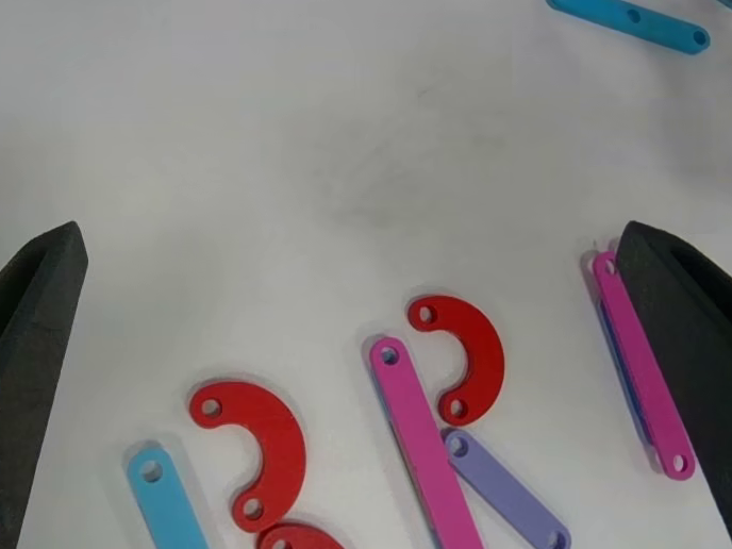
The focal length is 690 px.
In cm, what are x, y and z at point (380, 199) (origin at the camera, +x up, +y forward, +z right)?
(4.1, 37.6, 0.7)

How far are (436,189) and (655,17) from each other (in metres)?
0.204

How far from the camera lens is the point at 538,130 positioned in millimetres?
421

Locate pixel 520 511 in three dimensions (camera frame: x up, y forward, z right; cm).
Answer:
(-12.1, 35.8, 7.8)

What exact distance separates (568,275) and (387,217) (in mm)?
112

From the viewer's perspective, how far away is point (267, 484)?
0.317m

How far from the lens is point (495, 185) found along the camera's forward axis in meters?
0.402

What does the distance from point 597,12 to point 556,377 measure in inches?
9.19

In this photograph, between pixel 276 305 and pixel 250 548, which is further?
pixel 276 305

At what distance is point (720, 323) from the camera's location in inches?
4.12

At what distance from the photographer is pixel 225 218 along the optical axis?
346 mm

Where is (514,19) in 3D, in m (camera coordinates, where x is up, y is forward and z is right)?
(0.158, 0.434, 0.091)

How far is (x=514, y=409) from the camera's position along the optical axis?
1.232 feet

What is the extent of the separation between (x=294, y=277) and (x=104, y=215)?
9.9 cm

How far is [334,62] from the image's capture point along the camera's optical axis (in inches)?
15.22

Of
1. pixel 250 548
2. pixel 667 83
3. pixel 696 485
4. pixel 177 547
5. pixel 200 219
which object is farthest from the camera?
pixel 667 83

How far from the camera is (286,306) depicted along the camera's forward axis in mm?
346

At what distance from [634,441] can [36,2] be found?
15.71 inches

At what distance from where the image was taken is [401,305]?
36.6 cm

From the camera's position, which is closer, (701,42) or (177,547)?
(177,547)

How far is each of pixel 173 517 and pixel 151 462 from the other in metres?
0.026

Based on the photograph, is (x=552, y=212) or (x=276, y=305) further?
(x=552, y=212)

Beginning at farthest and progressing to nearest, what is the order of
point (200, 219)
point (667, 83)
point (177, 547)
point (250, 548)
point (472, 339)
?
point (667, 83) > point (472, 339) > point (200, 219) > point (250, 548) > point (177, 547)
